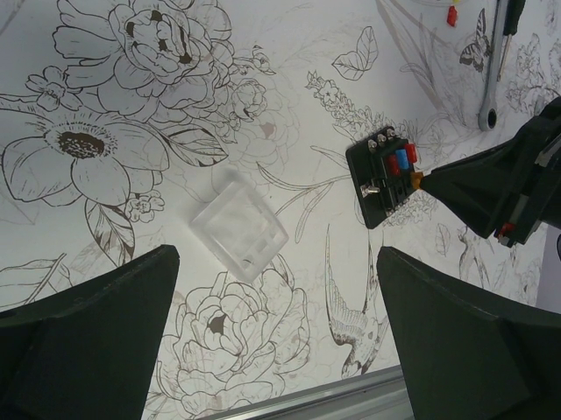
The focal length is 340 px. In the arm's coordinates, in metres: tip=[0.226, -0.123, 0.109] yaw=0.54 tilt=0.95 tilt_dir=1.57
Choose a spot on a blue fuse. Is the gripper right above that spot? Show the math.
Blue fuse: pixel (401, 155)
Spot straight below the gripper: (182, 225)
Error right in the picture ≈ 0.205 m
Error up in the picture ≈ 0.052 m
Picture right, in the arm's axes = (cos(yaw), sin(yaw)) = (cos(0.54), sin(0.54)) = (0.858, 0.514)
Picture up, in the arm's axes = (-sin(yaw), cos(yaw)) = (-0.514, 0.858)
Move = error right × picture right + error up × picture up = 0.205 × (0.858, 0.514) + 0.052 × (-0.514, 0.858) = (0.149, 0.150) m
Goal = tip + move = (0.226, -0.123) + (0.149, 0.150) = (0.375, 0.027) m
Distance to move = √(0.149² + 0.150²) = 0.211 m
Lined up (within 0.02 m)? 0.211 ≥ 0.02, so no
